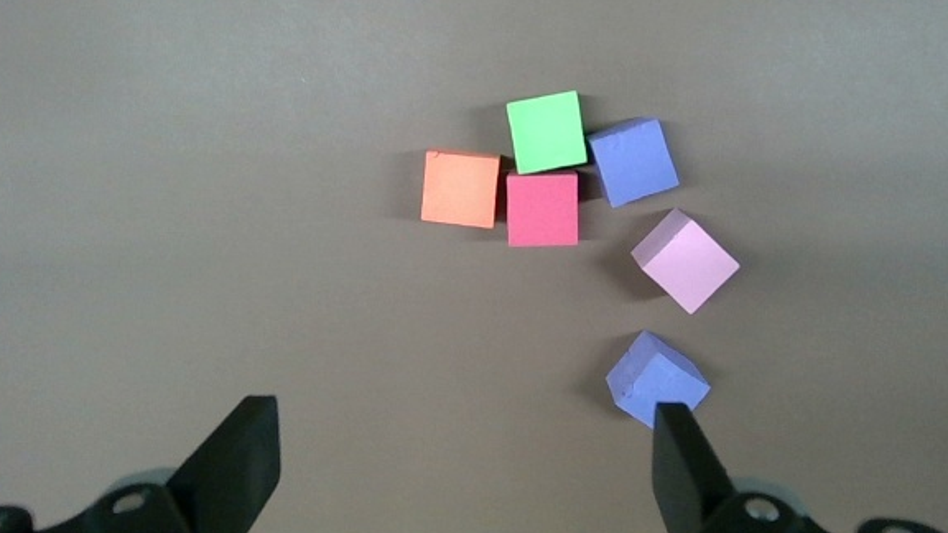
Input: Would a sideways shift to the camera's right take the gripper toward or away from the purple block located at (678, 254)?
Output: Toward.
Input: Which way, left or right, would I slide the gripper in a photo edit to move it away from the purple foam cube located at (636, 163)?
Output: Left.
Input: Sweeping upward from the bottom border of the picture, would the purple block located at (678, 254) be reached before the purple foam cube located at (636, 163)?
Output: Yes.
